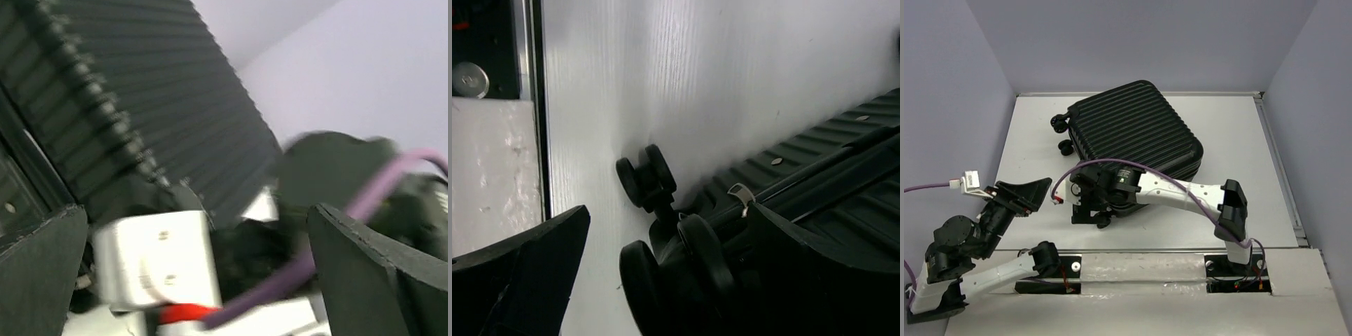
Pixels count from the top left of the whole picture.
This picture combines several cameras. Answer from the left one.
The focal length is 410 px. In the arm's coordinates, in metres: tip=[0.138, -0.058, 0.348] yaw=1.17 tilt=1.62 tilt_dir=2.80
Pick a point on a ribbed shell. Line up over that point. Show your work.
Ribbed shell: pixel (86, 71)
Where the gripper would land: (117, 246)
Error right in the image ≈ -0.010 m
Error up in the image ≈ 0.191 m
Image right, in the arm's axes = (cos(yaw), sin(yaw)) = (cos(1.17), sin(1.17)) = (0.390, 0.921)
Image up, in the arm's axes = (-sin(yaw), cos(yaw)) = (-0.921, 0.390)
Move = error right × image right + error up × image up = -0.010 × (0.390, 0.921) + 0.191 × (-0.921, 0.390) = (-0.180, 0.065) m
New position = tip + move = (0.138, -0.058) + (-0.180, 0.065) = (-0.042, 0.007) m
Distance to move = √((-0.180)² + 0.065²) = 0.191 m
Lined up to begin with (within 0.02 m)? 0.191 ≥ 0.02, so no
